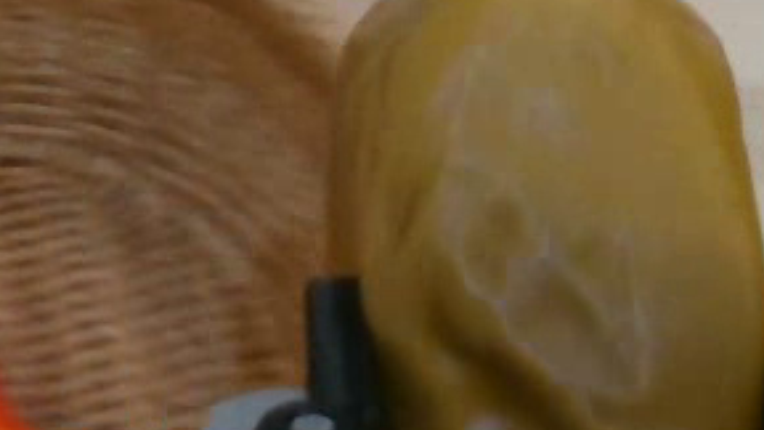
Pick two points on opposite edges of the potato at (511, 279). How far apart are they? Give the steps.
Actual span ≈ 4.2 cm
Endpoints: (364, 306), (761, 234)
Span in pixels = √((761 - 364)² + (306 - 234)²) = 403 px
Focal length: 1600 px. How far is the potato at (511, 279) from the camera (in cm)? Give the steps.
Depth = focal length · actual span / span in pixels = 1600 · 4.2 / 403 = 16.7 cm
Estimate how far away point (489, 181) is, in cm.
16.3
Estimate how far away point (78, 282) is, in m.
0.38
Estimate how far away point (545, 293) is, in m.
0.16
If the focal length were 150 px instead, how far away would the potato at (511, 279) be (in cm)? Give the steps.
Depth = focal length · actual span / span in pixels = 150 · 4.2 / 403 = 1.6 cm
